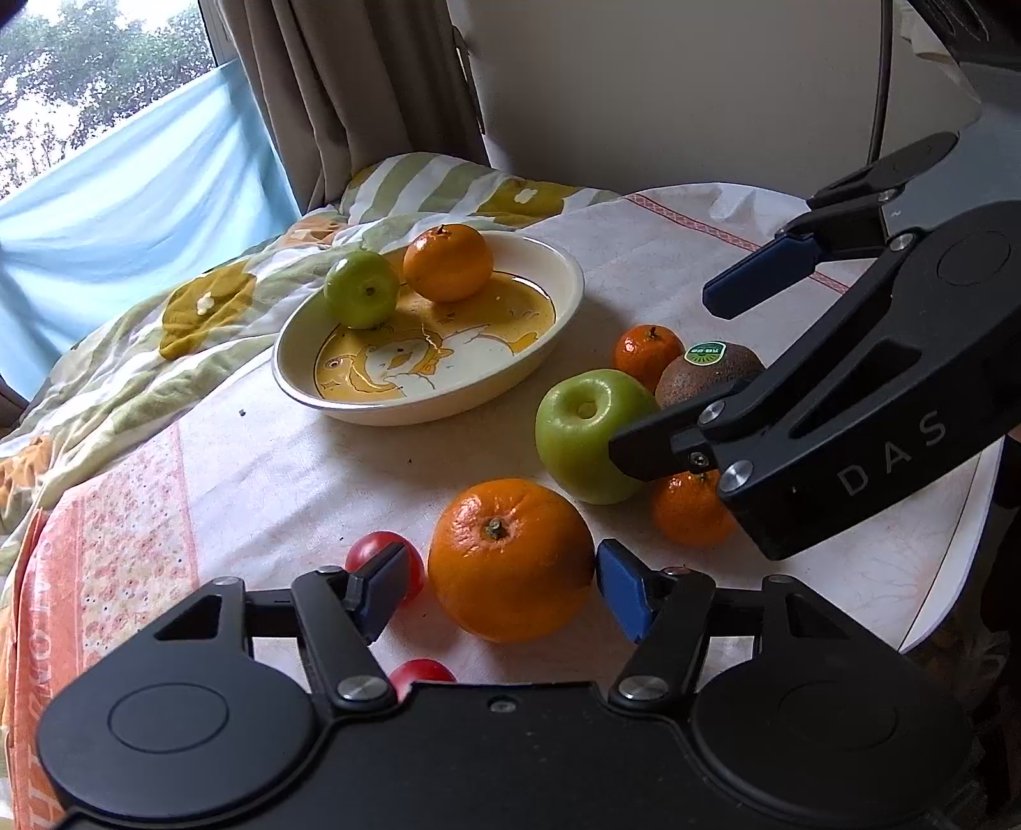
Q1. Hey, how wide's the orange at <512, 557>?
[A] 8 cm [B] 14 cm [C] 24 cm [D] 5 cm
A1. D

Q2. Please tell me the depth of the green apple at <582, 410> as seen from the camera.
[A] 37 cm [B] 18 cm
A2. B

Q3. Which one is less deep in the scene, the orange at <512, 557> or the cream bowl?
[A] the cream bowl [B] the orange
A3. B

